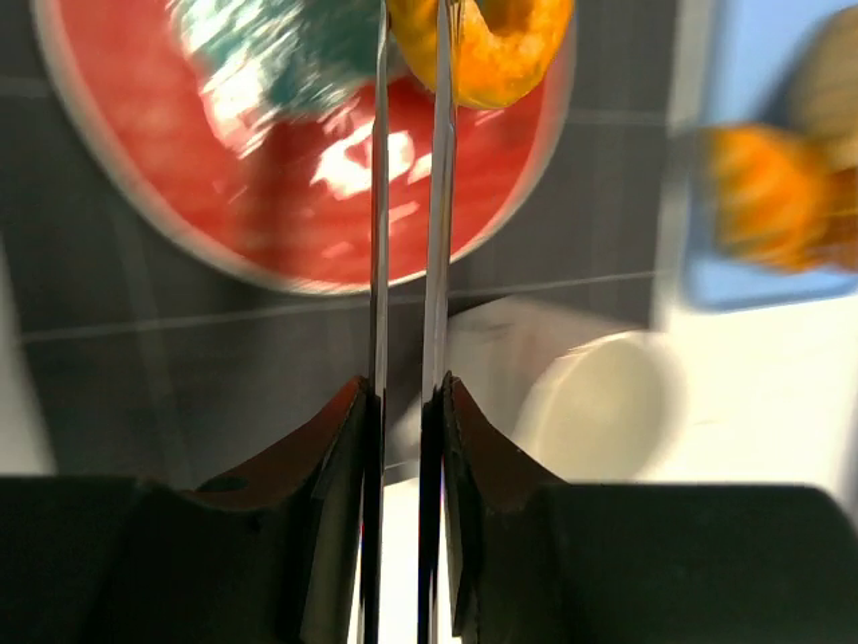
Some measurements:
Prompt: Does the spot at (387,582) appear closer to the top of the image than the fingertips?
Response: No.

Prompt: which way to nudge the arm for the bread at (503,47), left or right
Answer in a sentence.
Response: That's right.

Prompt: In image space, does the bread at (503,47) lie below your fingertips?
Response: No.

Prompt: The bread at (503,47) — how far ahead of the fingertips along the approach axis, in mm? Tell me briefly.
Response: About 118 mm.

